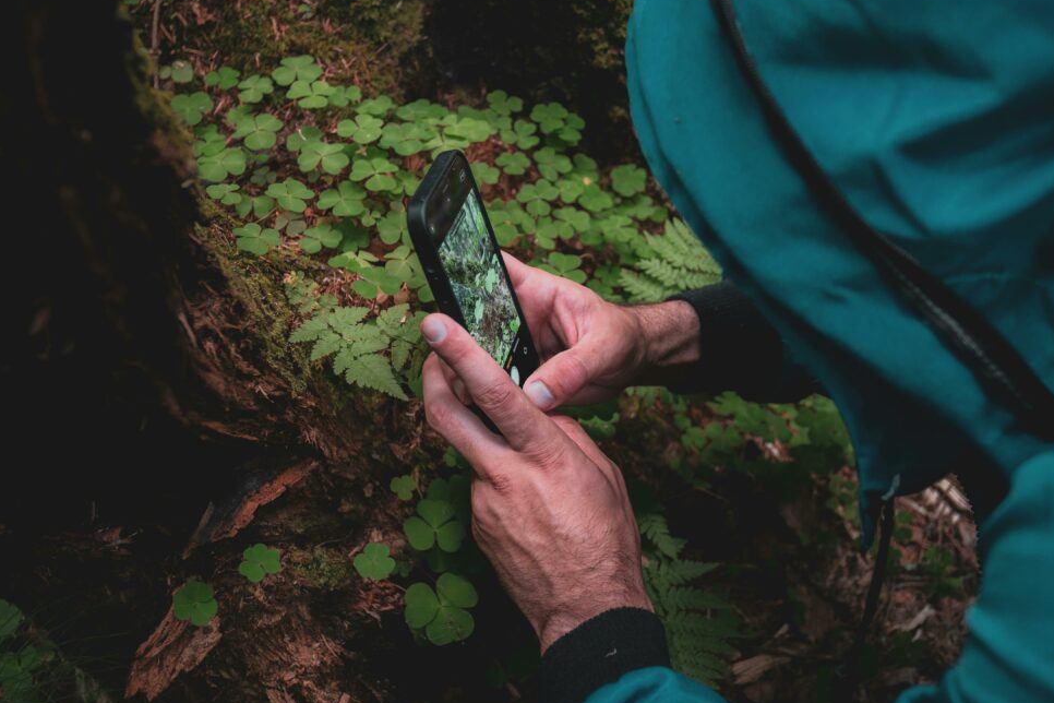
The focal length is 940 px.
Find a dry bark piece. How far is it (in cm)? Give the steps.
Position in the image: (169, 654)
Opposite edges: (124, 696), (217, 618)
Apparent span = √((217 − 124)² + (696 − 618)²) = 121 px
True span ≈ 6.5 cm
Depth = focal length × true span ÷ apparent span = 940 × 6.5 ÷ 121 = 50.5 cm
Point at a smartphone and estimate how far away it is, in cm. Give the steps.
Position in the image: (469, 264)
Opposite edges: (433, 161), (517, 384)
Apparent span = √((517 − 433)² + (384 − 161)²) = 238 px
True span ≈ 13.1 cm
Depth = focal length × true span ÷ apparent span = 940 × 13.1 ÷ 238 = 51.7 cm
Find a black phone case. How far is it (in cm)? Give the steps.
Position in the image: (436, 270)
Opposite edges: (428, 169), (498, 432)
Apparent span = √((498 − 428)² + (432 − 169)²) = 272 px
True span ≈ 13.9 cm
Depth = focal length × true span ÷ apparent span = 940 × 13.9 ÷ 272 = 48.0 cm
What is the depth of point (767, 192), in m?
0.375
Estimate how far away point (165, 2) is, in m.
0.712
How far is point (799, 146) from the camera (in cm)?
35.8
